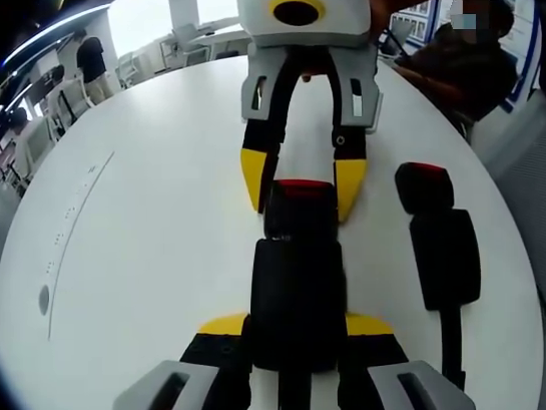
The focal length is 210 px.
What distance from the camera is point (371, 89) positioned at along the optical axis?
0.12 m

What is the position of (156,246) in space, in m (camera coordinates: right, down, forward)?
(-0.100, 0.034, 0.159)

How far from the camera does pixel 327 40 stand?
10.9cm

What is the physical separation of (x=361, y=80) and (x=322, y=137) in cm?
10.6

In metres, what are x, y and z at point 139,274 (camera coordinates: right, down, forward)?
(-0.112, 0.056, 0.144)

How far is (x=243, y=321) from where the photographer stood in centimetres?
9.2

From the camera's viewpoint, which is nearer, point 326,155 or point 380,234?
point 380,234

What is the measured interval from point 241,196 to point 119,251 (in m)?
0.13

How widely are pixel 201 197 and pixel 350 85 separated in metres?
0.15

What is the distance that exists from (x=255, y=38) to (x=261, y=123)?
6.6 centimetres

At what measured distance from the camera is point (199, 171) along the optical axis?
0.21 metres

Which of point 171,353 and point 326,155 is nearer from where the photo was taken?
point 171,353

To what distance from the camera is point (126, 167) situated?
0.23 m

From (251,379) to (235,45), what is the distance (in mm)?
2518

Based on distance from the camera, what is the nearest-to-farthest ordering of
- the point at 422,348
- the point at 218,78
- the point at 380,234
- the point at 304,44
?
the point at 422,348
the point at 304,44
the point at 380,234
the point at 218,78

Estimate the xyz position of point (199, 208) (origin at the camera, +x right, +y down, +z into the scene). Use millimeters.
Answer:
(-64, 2, 179)

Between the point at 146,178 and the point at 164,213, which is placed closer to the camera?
the point at 164,213

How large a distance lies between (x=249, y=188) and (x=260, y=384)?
5.43 inches

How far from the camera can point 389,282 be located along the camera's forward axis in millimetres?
124

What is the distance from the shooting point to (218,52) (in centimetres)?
162.2

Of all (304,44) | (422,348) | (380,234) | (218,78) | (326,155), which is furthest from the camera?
(218,78)

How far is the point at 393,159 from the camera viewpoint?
196 mm

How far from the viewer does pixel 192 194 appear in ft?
0.62
